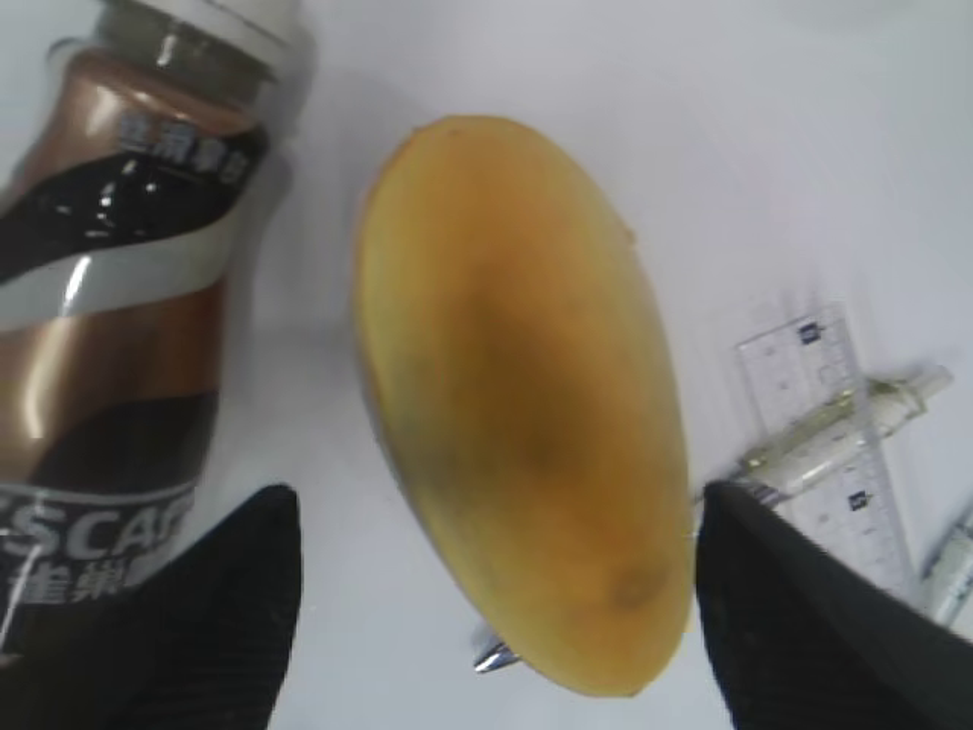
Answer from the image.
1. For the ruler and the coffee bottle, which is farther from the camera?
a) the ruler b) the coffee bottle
a)
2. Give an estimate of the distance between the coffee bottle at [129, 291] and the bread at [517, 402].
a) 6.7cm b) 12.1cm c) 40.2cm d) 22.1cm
a)
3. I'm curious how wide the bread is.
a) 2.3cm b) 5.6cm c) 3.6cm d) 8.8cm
b)
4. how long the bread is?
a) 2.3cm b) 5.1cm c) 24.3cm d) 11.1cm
d)
